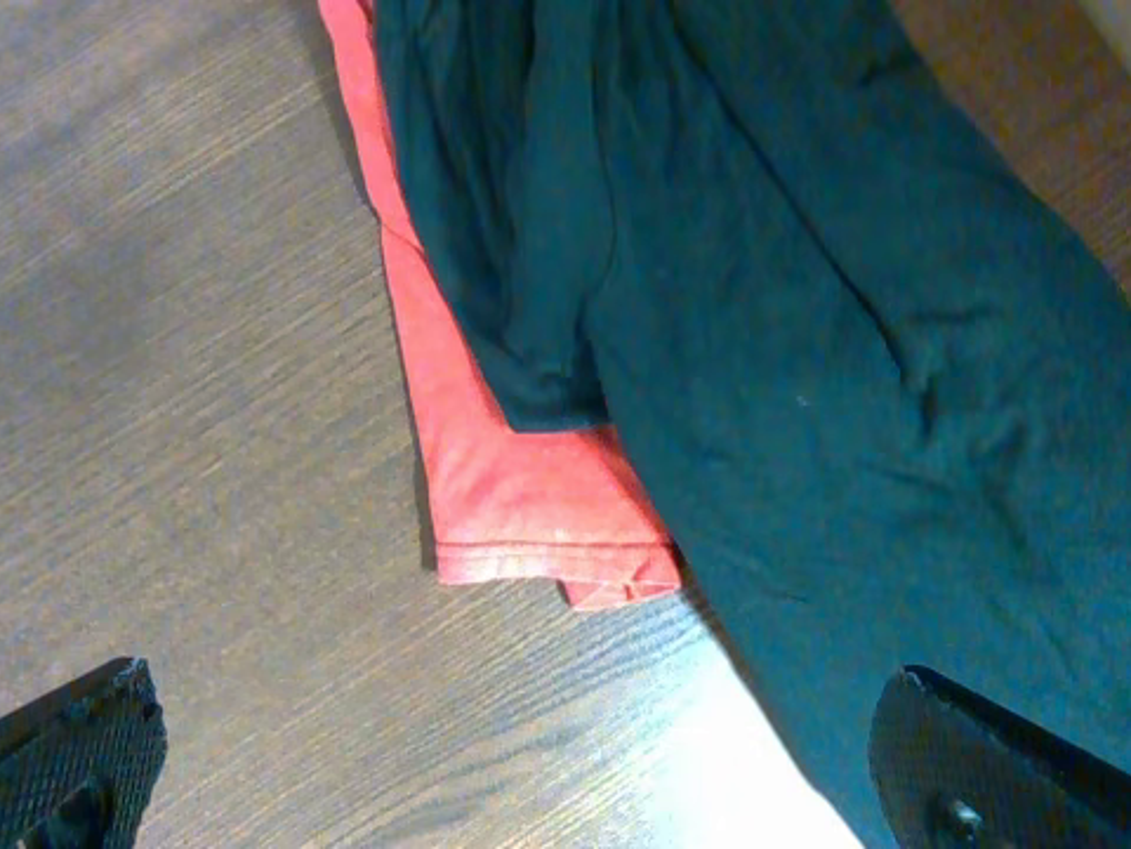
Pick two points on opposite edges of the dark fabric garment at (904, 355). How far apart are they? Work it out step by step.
Real size ≈ 19.9 cm
Opposite edges: (679, 542), (1062, 225)
Size in the image = √((1062 − 679)² + (542 − 225)²) = 497 px
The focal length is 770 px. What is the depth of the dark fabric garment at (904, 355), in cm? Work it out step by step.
Depth = focal length × real size / size in the image = 770 × 19.9 / 497 = 30.8 cm
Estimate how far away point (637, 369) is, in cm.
28.1
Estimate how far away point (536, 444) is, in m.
0.30
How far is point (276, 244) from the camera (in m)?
0.32
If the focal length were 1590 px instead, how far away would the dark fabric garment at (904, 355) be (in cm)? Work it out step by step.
Depth = focal length × real size / size in the image = 1590 × 19.9 / 497 = 63.7 cm
